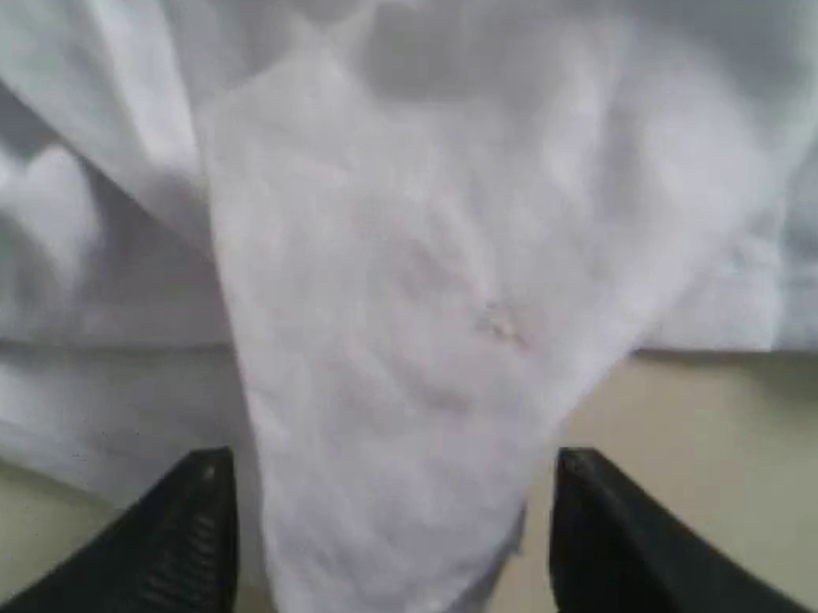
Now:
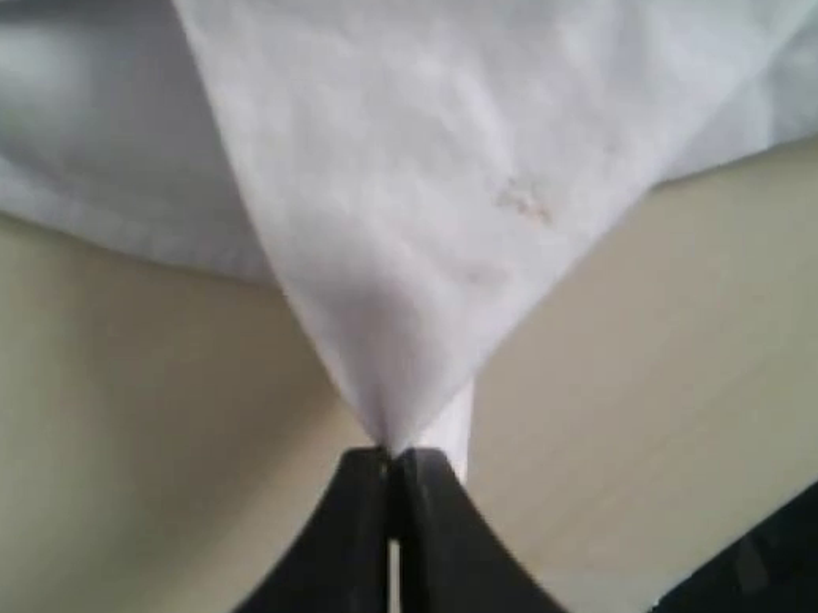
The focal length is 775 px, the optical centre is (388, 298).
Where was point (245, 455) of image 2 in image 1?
out of view
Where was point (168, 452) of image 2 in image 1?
out of view
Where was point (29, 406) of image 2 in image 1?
out of view
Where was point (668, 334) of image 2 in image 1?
out of view
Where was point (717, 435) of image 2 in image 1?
out of view
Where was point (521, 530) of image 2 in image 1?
out of view
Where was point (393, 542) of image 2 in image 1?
on the gripper
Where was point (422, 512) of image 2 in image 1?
on the gripper
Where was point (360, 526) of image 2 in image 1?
on the gripper
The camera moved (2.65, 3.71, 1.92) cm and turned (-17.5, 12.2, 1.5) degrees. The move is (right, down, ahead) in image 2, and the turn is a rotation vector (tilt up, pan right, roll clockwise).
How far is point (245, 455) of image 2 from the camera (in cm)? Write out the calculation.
Match in image 1: out of view, so can't triangulate
Estimated depth ≈ 16.7 cm
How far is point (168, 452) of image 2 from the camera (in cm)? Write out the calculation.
Match in image 1: out of view, so can't triangulate
Estimated depth ≈ 16.4 cm
